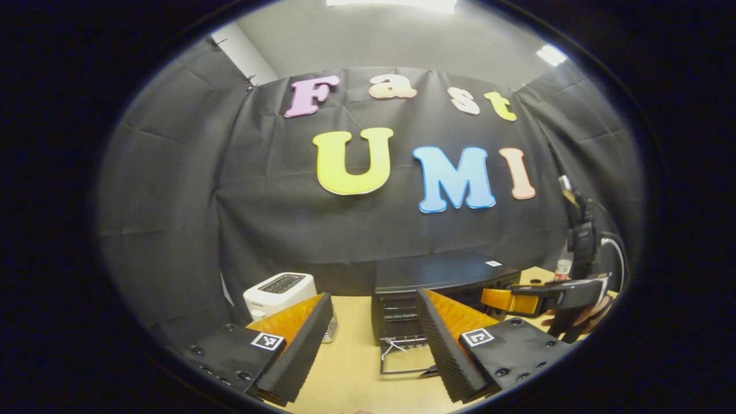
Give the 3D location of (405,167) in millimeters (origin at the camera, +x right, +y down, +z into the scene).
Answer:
(159, -206, 747)

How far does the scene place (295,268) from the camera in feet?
2.293

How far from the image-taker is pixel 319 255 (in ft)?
2.316

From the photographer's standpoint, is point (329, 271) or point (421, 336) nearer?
point (421, 336)

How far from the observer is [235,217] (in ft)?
2.203

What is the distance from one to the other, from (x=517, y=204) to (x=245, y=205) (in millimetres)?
1277

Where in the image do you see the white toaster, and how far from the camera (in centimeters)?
(280, 290), 39.2 centimeters

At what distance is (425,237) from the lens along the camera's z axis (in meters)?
0.703

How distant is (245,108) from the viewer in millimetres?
779

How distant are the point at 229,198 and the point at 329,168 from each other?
0.502m

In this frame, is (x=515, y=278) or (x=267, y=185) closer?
(x=515, y=278)

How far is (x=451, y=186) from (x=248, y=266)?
3.225 ft

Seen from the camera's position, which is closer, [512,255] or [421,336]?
[421,336]

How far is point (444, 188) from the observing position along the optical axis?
2.368ft

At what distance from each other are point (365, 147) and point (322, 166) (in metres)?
0.208

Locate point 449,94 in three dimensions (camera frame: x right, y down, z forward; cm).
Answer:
(49.0, -79.0, 80.5)

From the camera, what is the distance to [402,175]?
2.435ft

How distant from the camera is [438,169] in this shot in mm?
736
